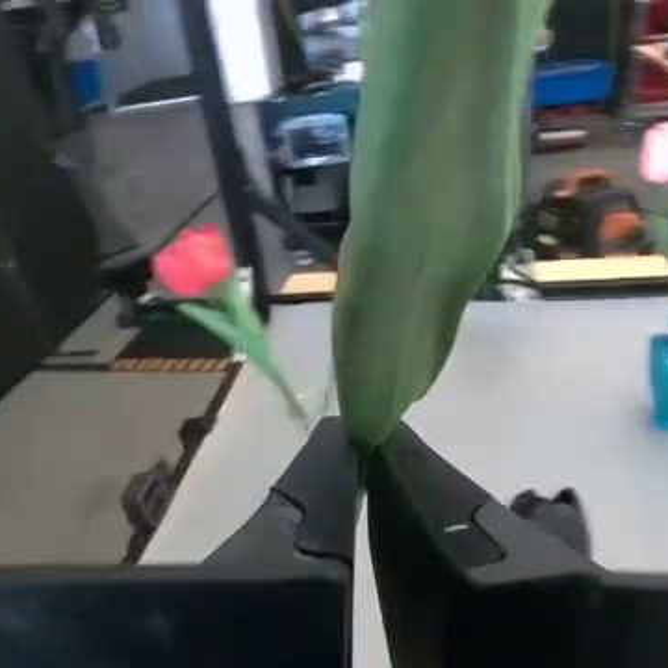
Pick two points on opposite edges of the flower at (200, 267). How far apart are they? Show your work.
True size ≈ 5.2 cm
Opposite edges: (175, 240), (216, 285)
Apparent size = √((216 - 175)² + (285 - 240)²) = 61 px
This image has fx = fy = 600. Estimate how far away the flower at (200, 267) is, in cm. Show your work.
Distance = focal length × true size / apparent size = 600 × 5.2 / 61 = 51.1 cm
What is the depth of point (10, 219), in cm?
261.2
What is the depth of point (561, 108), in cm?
398.4
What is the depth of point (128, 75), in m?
4.583
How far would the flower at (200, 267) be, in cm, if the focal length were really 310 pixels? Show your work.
Distance = focal length × true size / apparent size = 310 × 5.2 / 61 = 26.4 cm
